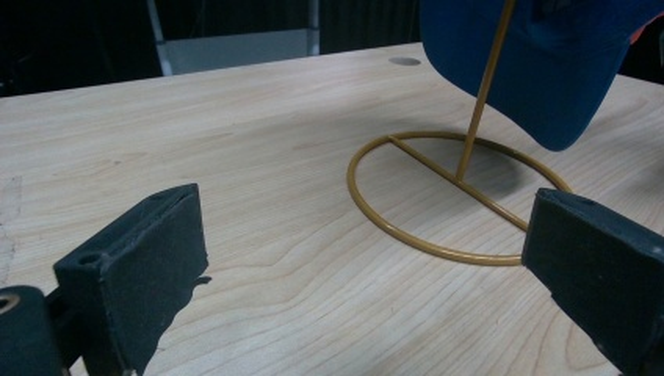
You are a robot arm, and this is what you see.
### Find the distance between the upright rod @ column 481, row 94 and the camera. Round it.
Roughly 21 cm from the viewpoint.

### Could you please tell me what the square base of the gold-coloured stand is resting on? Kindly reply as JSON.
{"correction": "The base of the gold-coloured stand is round, not square.", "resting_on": "tabletop"}

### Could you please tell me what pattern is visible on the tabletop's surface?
Pale wood grain

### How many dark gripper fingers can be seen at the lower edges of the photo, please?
There are two dark gripper fingers.

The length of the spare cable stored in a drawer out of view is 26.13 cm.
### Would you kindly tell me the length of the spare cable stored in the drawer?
26.13 cm

